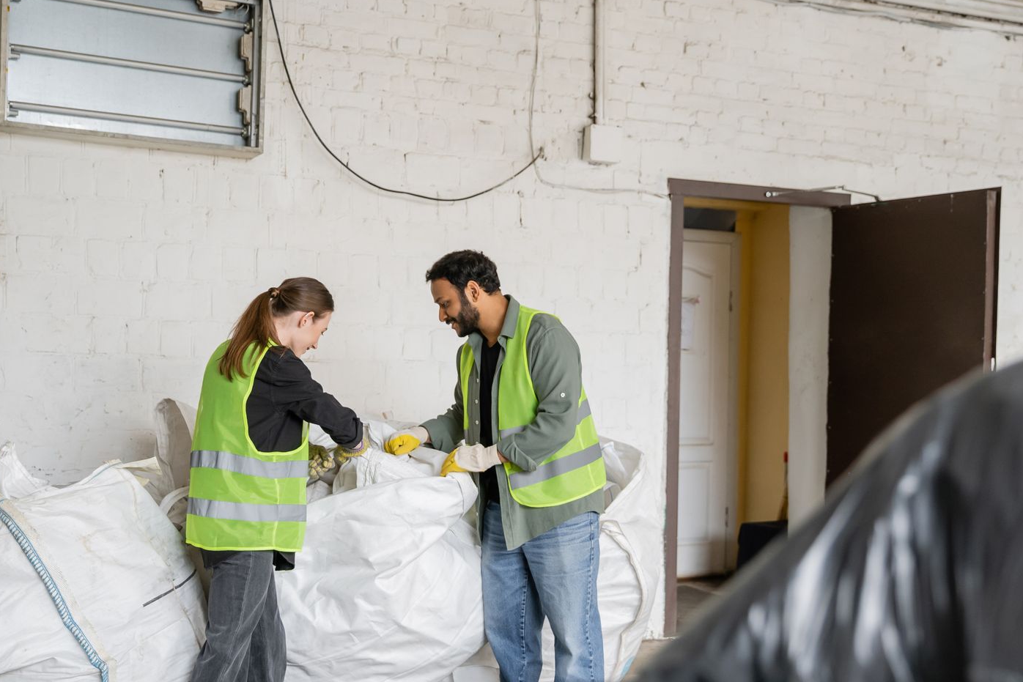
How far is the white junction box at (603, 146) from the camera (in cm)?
479.7
